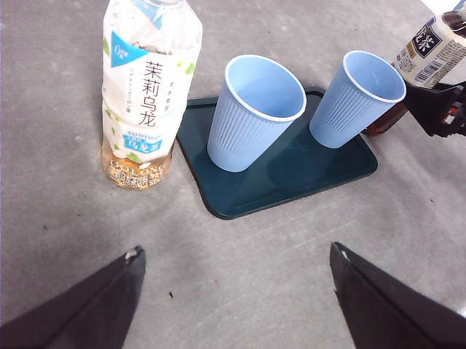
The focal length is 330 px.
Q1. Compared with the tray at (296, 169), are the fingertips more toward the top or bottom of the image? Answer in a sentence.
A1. The fingertips are nearer the bottom of the image than the tray at (296, 169).

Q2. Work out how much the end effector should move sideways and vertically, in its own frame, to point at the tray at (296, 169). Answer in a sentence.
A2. The gripper should go 2.8 in to the right and 2.6 in down.

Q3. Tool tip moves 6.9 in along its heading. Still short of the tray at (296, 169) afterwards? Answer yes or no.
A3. Yes.

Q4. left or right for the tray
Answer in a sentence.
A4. It's right for the tray.

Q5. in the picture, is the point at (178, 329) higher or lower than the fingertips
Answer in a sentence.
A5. The point at (178, 329) is lower in the picture.

